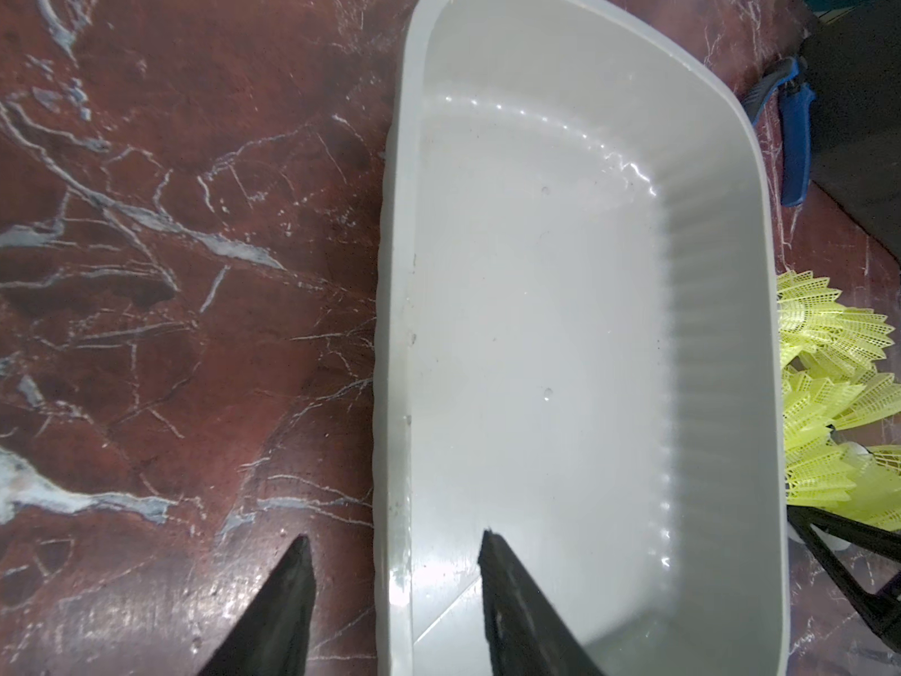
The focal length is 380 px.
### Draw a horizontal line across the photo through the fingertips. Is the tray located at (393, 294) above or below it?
Above

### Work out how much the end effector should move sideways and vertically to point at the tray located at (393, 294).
Left: 0.0 inches, up: 1.7 inches

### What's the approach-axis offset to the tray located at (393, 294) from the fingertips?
2.2 inches

